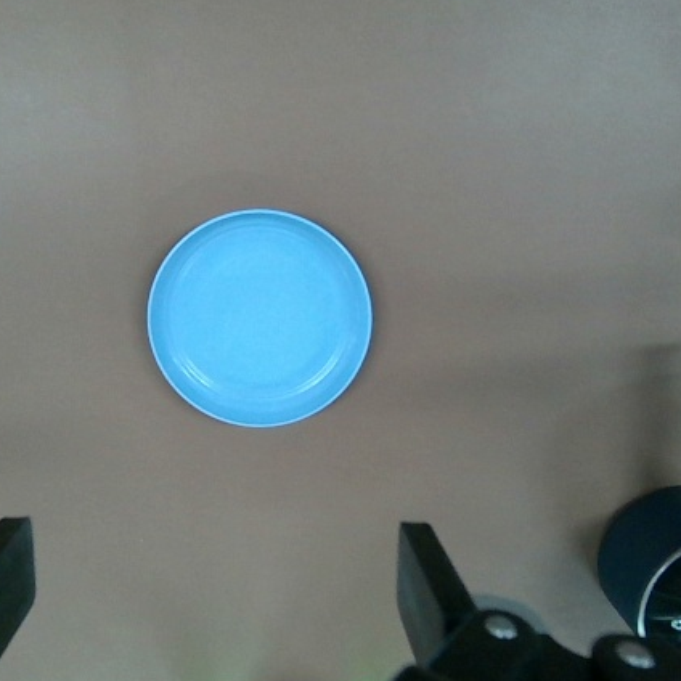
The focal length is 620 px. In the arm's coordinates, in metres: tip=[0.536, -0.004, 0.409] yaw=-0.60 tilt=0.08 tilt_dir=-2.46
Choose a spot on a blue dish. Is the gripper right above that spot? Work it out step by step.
Blue dish: pixel (259, 320)
Spot straight below the gripper: (256, 289)
Offset right in the picture ≈ 0.002 m
Offset up in the picture ≈ -0.029 m
Picture right, in the arm's axes = (cos(yaw), sin(yaw)) = (cos(-0.60), sin(-0.60)) = (0.825, -0.565)
Picture up, in the arm's axes = (-sin(yaw), cos(yaw)) = (0.565, 0.825)
Move = offset right * picture right + offset up * picture up = 0.002 * (0.825, -0.565) + (-0.029) * (0.565, 0.825) = (-0.015, -0.025) m
New position = tip + move = (0.536, -0.004) + (-0.015, -0.025) = (0.521, -0.029) m
Length of the move = sqrt((-0.015)^2 + (-0.025)^2) = 0.029 m
Lined up (within 0.02 m)? 0.029 >= 0.02, so no
